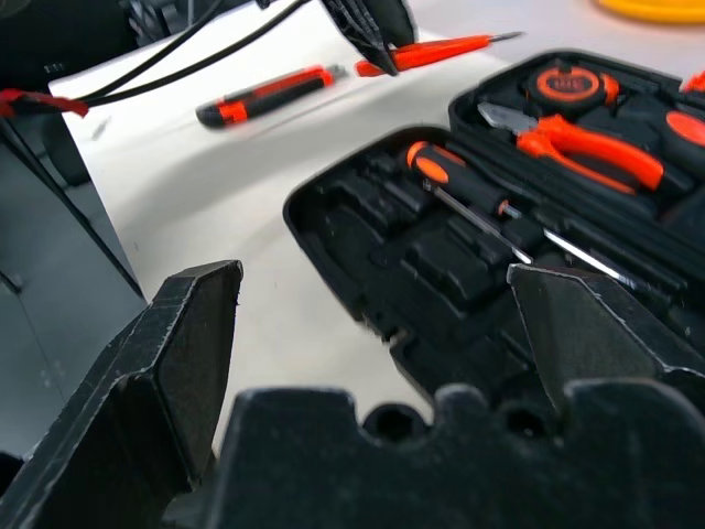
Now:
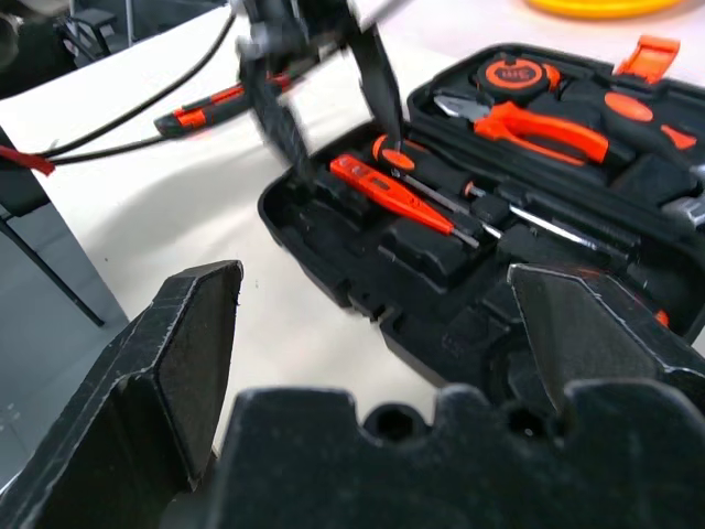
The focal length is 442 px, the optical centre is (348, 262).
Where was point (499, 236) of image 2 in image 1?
[528, 262]
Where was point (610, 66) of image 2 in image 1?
[678, 81]
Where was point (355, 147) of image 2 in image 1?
[389, 153]
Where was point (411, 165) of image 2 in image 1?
[444, 178]
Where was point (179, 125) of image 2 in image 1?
[219, 116]
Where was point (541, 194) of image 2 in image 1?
[581, 221]
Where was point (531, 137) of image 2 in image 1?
[577, 156]
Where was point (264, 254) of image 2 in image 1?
[285, 256]
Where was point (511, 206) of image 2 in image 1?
[546, 231]
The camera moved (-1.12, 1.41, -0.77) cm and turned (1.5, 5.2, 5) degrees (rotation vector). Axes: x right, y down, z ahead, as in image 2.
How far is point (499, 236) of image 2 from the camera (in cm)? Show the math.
Same point in image 1: (528, 262)
Lens distortion: small
Corrected for the turn = (528, 262) rotated by (-1.5, -5.2, -5) degrees = (483, 260)
Parallax in y = 260 − 236 = 24 px
Pixels from centre = 260 − 262 = -2 px
Depth = (focal length × move down − pixels from centre × move ahead) ÷ parallax = (442 × 1.41 − (-2) × (-0.77)) ÷ 24 = (623.22 − 1.54) ÷ 24 = 621.68 ÷ 24 = 25.9 cm
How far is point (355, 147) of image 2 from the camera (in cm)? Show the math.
Same point in image 1: (389, 153)
Lens distortion: small
Corrected for the turn = (389, 153) rotated by (-1.5, -5.2, -5) degrees = (340, 164)
Parallax in y = 164 − 147 = 17 px
Pixels from centre = 164 − 262 = -98 px
Depth = (focal length × move down − pixels from centre × move ahead) ÷ parallax = (442 × 1.41 − (-98) × (-0.77)) ÷ 17 = (623.22 − 75.46) ÷ 17 = 547.76 ÷ 17 = 32.2 cm
